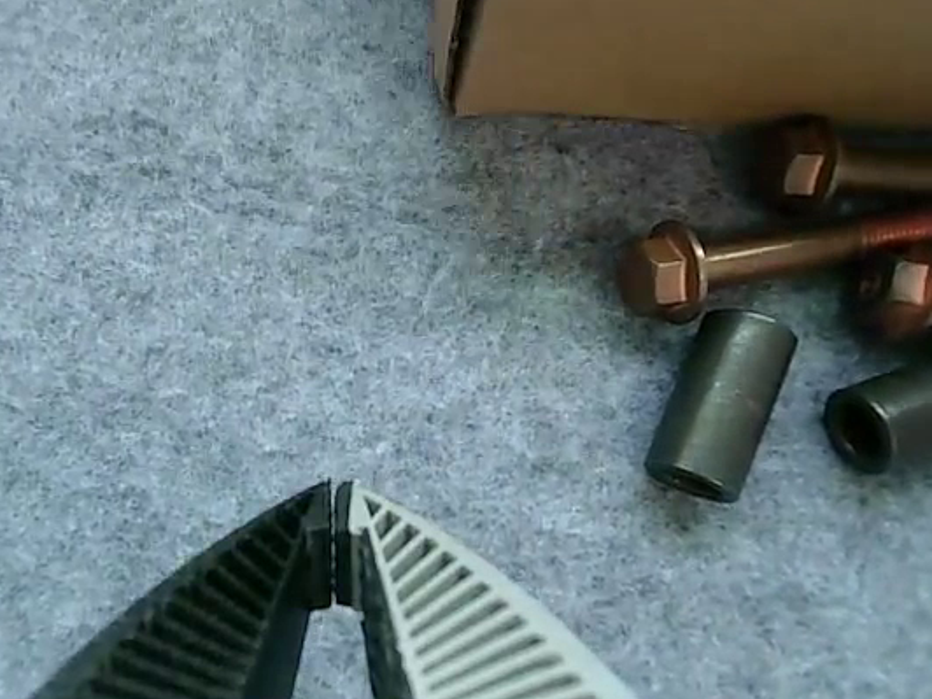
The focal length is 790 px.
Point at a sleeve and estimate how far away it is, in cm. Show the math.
Location: (720, 403)
Edge pixels: (686, 491), (755, 313)
Size in the image = √((755 - 686)² + (491 - 313)²) = 191 px
Real size ≈ 3.4 cm
Distance = focal length · real size / size in the image = 790 · 3.4 / 191 = 14.1 cm
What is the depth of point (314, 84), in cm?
16.3
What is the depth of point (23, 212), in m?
0.156
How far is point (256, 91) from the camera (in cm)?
16.2
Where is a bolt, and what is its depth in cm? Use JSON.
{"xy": [766, 253], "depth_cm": 15.0}
